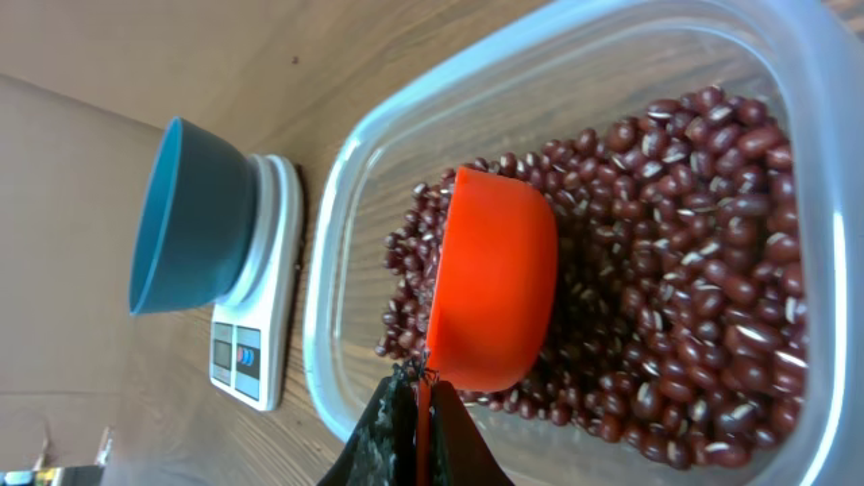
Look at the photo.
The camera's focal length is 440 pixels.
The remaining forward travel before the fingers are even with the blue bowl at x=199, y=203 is 22.1 cm.
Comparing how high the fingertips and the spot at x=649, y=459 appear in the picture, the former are higher.
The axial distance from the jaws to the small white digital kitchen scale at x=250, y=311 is 23.6 cm.
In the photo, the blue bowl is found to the left of the gripper.
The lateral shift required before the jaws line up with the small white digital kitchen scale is 15.1 cm to the left.
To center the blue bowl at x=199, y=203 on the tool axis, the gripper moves 16.5 cm to the left and 3.4 cm down.
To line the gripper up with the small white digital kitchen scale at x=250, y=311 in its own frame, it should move 15.1 cm to the left and 13.5 cm down.
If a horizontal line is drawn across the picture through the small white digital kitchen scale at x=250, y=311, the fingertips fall below it.
